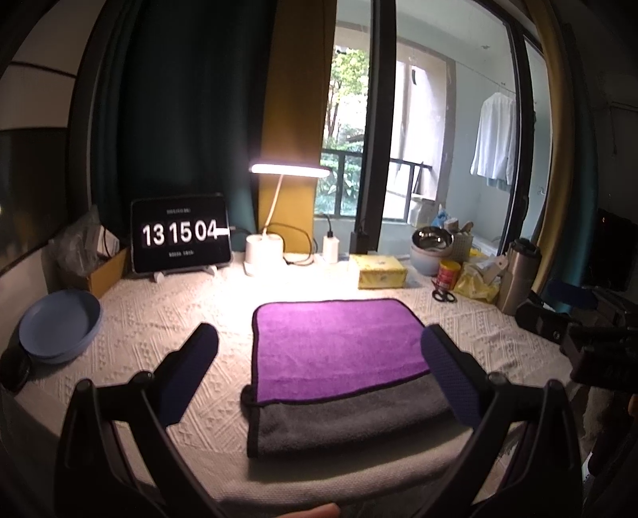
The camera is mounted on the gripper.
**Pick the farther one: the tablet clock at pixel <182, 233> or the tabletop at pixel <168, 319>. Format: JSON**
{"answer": "tablet clock"}

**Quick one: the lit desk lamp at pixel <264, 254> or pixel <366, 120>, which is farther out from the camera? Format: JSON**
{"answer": "pixel <366, 120>"}

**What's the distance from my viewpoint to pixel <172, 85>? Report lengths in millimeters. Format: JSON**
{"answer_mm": 400}

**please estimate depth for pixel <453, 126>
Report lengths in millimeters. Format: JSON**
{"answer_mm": 1939}

